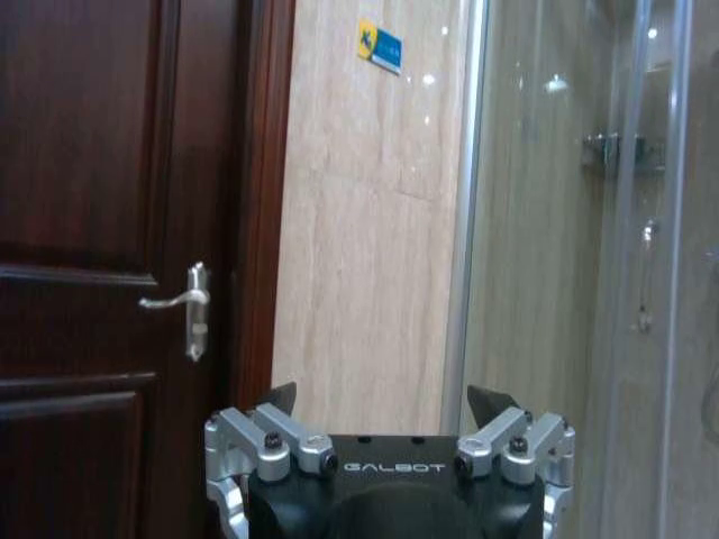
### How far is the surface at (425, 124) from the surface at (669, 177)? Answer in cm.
49.9

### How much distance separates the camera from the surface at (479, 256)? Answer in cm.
95.5

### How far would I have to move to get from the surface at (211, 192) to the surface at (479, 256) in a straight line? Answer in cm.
65.2

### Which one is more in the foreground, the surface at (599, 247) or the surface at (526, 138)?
surface at (599, 247)

